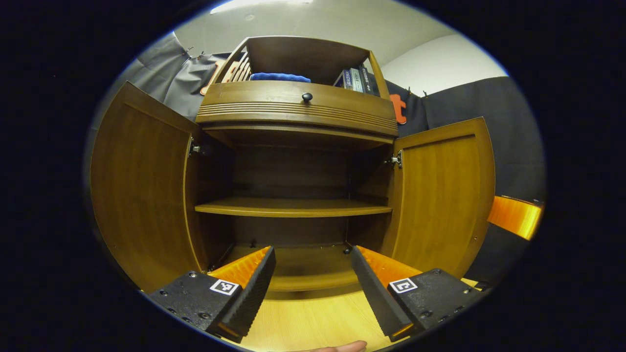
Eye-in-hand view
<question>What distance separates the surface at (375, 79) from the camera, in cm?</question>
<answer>47.2 centimeters</answer>
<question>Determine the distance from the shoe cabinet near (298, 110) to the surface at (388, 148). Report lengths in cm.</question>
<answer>28.0 centimeters</answer>
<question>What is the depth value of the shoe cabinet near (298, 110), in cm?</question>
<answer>32.4 centimeters</answer>
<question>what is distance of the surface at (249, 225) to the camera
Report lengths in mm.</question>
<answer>648 millimeters</answer>
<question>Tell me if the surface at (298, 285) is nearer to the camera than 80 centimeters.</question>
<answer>yep</answer>
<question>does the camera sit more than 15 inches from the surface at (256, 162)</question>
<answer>yep</answer>
